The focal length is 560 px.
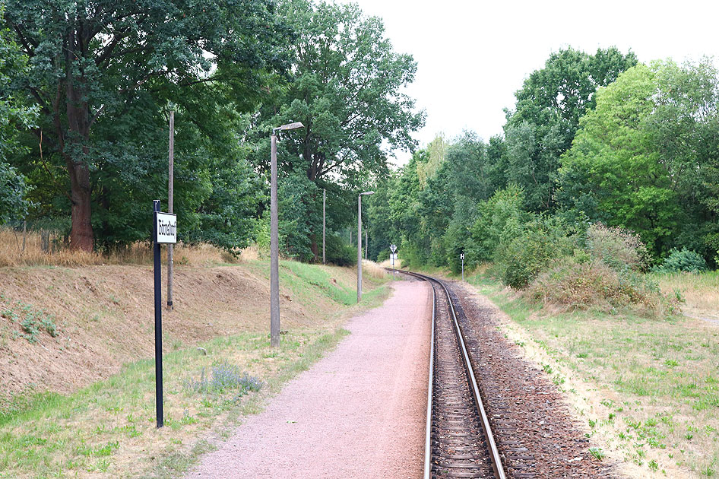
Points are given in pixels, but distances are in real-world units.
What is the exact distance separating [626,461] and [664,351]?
8384 mm

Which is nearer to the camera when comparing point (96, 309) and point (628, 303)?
point (96, 309)

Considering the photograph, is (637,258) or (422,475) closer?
(422,475)

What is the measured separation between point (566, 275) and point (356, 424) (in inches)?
683

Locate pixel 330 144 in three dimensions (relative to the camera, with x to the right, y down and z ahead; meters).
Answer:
(-2.41, -8.02, 47.03)

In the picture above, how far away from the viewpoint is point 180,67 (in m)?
21.2

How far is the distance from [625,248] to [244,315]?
1997cm

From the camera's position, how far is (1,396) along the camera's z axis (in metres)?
10.3

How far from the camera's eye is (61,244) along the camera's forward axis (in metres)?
19.9

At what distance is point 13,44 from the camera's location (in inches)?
577

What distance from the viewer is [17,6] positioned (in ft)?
54.2

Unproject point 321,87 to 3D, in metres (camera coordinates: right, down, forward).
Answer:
(-3.36, -13.25, 48.53)

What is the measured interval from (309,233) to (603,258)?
2945cm

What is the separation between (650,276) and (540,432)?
19.8 metres

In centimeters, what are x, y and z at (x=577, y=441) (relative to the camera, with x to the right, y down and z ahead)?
(323, 300, 824)

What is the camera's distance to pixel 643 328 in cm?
1856

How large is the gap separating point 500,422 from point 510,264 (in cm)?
2116

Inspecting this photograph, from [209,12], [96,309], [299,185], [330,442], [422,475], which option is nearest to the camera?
[422,475]

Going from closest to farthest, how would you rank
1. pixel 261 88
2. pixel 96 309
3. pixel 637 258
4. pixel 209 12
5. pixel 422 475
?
pixel 422 475
pixel 96 309
pixel 209 12
pixel 261 88
pixel 637 258

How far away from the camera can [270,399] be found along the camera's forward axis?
10.9 m

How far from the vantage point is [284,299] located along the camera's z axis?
2712 centimetres

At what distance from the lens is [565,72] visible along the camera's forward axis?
186ft
